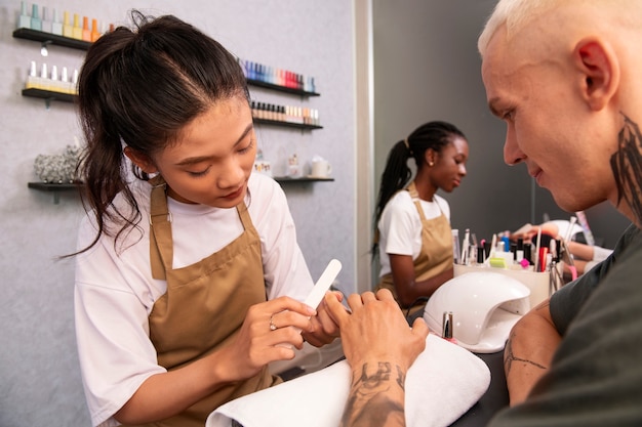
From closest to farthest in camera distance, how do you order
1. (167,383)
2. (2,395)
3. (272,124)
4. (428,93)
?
(167,383)
(2,395)
(272,124)
(428,93)

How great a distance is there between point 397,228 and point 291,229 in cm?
91

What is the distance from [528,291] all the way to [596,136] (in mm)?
632

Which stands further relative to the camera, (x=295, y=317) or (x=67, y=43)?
(x=67, y=43)

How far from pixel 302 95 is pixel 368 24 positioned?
0.83m

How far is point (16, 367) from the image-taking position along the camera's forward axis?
172cm

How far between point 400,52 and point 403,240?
1.80m

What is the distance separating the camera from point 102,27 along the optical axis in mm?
1920

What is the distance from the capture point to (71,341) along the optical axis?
1865mm

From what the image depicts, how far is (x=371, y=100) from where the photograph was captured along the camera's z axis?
3191 mm

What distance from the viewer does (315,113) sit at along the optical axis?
9.31 feet

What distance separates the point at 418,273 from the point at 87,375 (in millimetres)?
1555

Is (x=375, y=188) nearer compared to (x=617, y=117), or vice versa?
(x=617, y=117)

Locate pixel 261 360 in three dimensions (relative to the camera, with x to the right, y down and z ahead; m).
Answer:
(-0.10, 0.24, 0.72)

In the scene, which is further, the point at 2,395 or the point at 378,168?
the point at 378,168

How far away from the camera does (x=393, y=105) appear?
10.4 feet

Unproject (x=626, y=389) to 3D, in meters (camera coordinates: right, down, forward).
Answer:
(0.21, 0.12, 0.29)

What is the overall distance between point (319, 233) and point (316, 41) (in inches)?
51.0

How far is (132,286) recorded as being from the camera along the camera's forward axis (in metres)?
0.81

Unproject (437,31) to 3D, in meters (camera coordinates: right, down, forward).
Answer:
(0.85, -1.33, 3.15)

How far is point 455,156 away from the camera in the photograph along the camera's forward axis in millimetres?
2084

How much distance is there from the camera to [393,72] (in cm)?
316

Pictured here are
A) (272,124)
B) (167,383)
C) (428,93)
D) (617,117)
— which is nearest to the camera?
(617,117)
